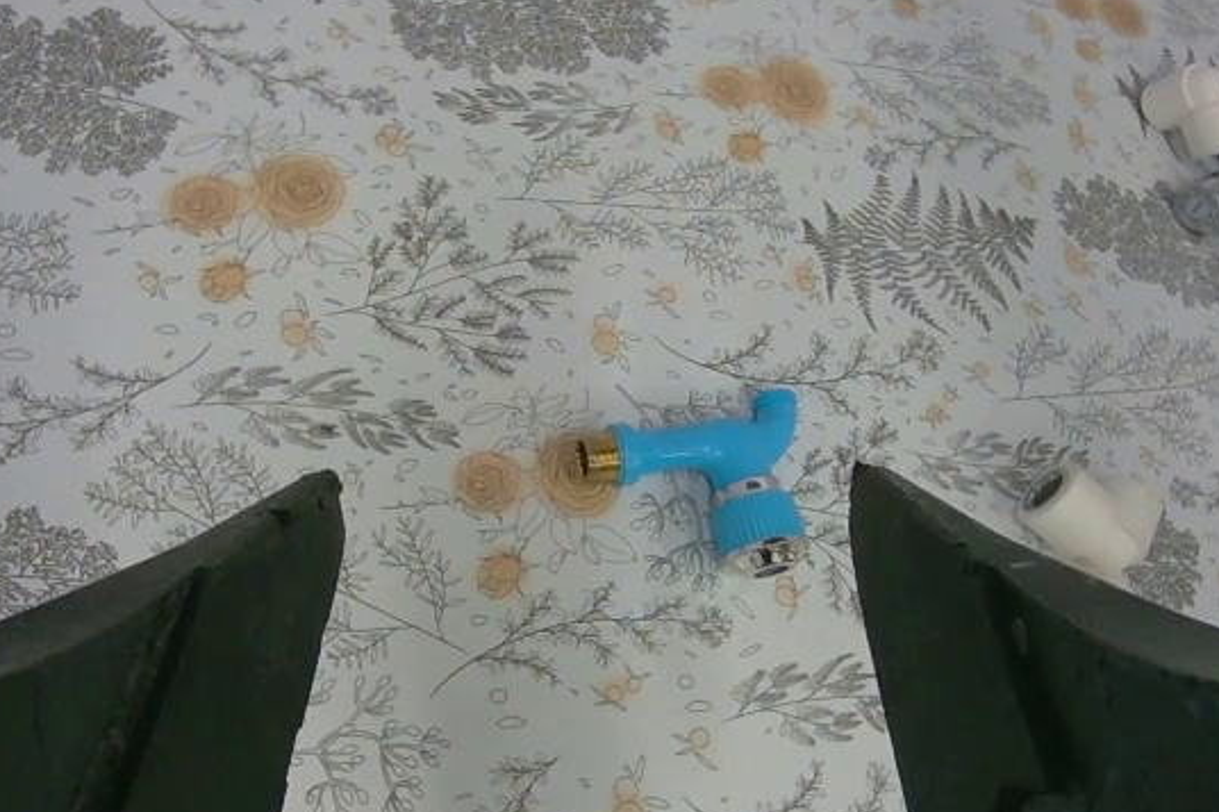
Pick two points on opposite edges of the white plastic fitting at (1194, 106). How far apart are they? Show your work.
True span ≈ 5.6 cm
Edges: (1178, 73), (1218, 152)
Span in pixels = √((1218 - 1178)² + (152 - 73)²) = 89 px
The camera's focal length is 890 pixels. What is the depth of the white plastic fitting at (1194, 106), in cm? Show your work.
Depth = focal length × true span / span in pixels = 890 × 5.6 / 89 = 56.0 cm
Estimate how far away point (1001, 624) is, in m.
0.090
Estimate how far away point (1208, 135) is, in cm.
55.0
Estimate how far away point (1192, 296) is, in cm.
53.6
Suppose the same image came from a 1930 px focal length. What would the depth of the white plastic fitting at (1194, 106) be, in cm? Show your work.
Depth = focal length × true span / span in pixels = 1930 × 5.6 / 89 = 121.4 cm
